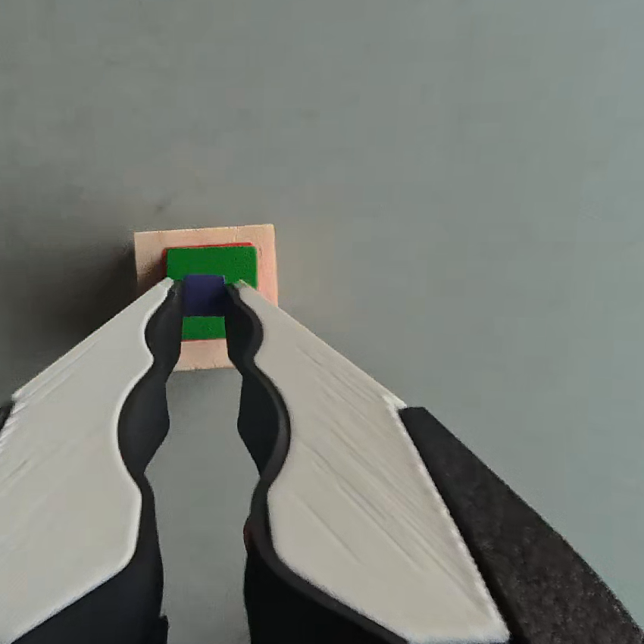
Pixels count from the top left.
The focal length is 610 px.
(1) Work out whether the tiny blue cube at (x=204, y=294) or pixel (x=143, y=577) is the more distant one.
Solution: My answer is the tiny blue cube at (x=204, y=294).
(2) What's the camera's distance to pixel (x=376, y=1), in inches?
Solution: About 10.8 inches.
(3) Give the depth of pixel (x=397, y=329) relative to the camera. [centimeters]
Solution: Pixel (x=397, y=329) sits about 28.7 centimeters away.
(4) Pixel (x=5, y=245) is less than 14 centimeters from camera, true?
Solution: No
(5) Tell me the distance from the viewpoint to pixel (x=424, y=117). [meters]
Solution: Depth: 0.283 meters.
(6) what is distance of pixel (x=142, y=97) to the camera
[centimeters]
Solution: About 25.5 centimeters from the camera.
